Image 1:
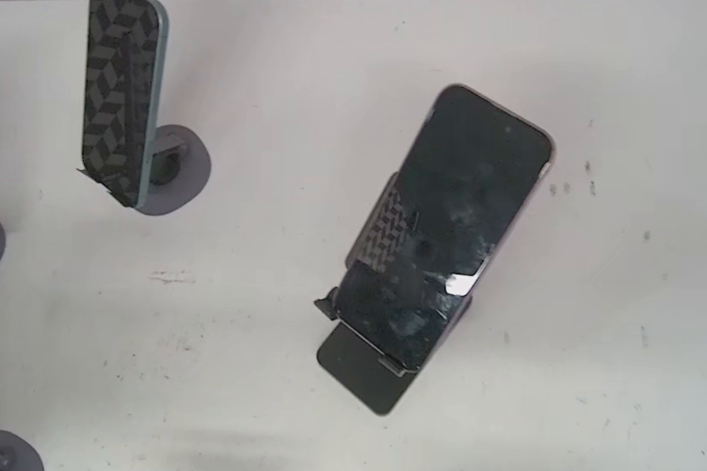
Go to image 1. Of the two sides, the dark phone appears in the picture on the right.
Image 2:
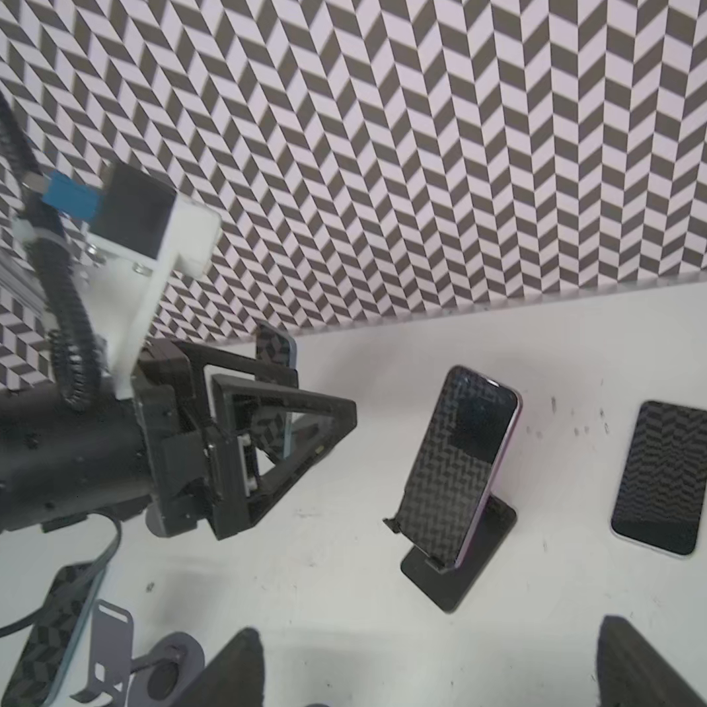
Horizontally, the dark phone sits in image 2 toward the right.
